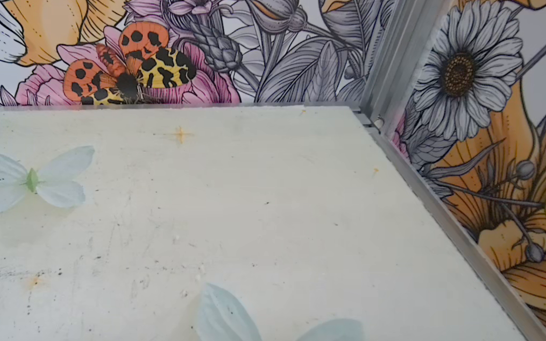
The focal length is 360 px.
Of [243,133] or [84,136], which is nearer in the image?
[84,136]

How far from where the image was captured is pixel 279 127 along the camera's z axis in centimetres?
39.7

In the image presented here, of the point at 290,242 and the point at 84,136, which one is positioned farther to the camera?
the point at 84,136

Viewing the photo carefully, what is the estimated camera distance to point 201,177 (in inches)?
12.40

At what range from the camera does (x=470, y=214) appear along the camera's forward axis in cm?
39.1

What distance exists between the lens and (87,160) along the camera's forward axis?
30.5 cm

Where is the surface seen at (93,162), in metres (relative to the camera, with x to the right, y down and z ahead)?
(-0.163, -0.007, 0.305)

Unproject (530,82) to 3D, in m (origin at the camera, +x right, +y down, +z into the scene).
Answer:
(0.192, -0.061, 0.341)

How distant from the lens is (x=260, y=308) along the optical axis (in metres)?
0.23

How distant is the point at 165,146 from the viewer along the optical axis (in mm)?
339

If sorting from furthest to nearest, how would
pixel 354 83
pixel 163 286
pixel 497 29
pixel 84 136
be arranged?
pixel 354 83, pixel 497 29, pixel 84 136, pixel 163 286

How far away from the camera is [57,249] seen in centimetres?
22.8

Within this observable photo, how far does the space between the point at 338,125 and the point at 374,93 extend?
3.65 inches

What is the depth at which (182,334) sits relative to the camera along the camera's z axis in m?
0.20

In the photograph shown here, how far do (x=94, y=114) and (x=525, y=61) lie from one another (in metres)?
0.38

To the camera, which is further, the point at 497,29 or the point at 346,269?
the point at 497,29

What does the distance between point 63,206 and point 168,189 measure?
0.09 m

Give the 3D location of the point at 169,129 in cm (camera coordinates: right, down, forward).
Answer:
(-10.8, -3.8, 36.0)

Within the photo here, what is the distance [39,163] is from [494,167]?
1.325ft

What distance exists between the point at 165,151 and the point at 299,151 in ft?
0.43

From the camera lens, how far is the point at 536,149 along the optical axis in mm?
335

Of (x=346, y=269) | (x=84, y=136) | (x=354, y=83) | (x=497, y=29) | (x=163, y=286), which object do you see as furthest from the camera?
(x=354, y=83)

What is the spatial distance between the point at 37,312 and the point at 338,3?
402 mm
